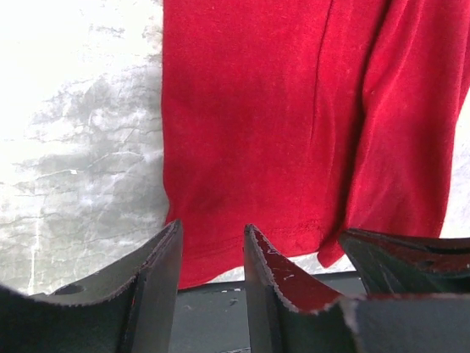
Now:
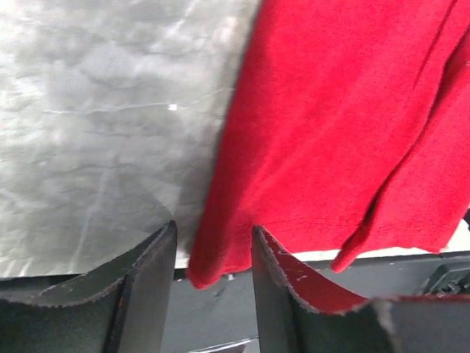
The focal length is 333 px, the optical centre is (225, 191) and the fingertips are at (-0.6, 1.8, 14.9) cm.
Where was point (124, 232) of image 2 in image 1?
[64, 262]
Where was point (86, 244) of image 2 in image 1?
[37, 273]
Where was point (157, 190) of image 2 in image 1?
[81, 229]
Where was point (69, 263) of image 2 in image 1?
[28, 289]
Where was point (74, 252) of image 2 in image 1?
[29, 280]
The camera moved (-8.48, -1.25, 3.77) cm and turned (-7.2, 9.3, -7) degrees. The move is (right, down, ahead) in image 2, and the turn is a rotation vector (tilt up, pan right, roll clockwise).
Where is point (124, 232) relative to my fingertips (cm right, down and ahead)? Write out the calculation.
Match in image 1: (64, 262)
Lens distortion: small
Corrected for the turn = (64, 262) rotated by (7.2, -9.3, 7) degrees = (-11, 199)
Disparity in x = -11 - 124 = -135 px
Pixels from centre = -11 - 225 = -236 px
Depth = (focal length · move right - pixels from centre · move ahead) / disparity = (333 · (-8.48) - (-236) · 3.77) / (-135) = (-2823.84 - (-889.72)) / (-135) = -1934.12 / (-135) = 14.3 cm
Right of the camera = (x - centre x) · depth / focal length = (124 - 225) · 14.3 / 333 = -4.3 cm
Down from the camera = (y - centre y) · depth / focal length = (232 - 191) · 14.3 / 333 = 1.8 cm
From the fingertips = (right, down, depth) - fingertips = (-4.3, 1.8, 14.3) - (-0.6, 1.8, 14.9) = (-3.7, 0.0, -0.6) cm
If I closed now, would that point be between the fingertips? maybe
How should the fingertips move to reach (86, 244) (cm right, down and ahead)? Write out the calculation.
Match in image 1: (37, 273)
Lens distortion: small
Corrected for the turn = (37, 273) rotated by (7.2, -9.3, 7) degrees = (-45, 208)
Disparity in x = -45 - 86 = -131 px
Pixels from centre = -45 - 225 = -270 px
Depth = (focal length · move right - pixels from centre · move ahead) / disparity = (333 · (-8.48) - (-270) · 3.77) / (-131) = (-2823.84 - (-1017.9)) / (-131) = -1805.94 / (-131) = 13.8 cm
Right of the camera = (x - centre x) · depth / focal length = (86 - 225) · 13.8 / 333 = -5.8 cm
Down from the camera = (y - centre y) · depth / focal length = (244 - 191) · 13.8 / 333 = 2.2 cm
From the fingertips = (right, down, depth) - fingertips = (-5.8, 2.2, 13.8) - (-0.6, 1.8, 14.9) = (-5.2, 0.4, -1.1) cm
If I closed now, would that point be between the fingertips? no
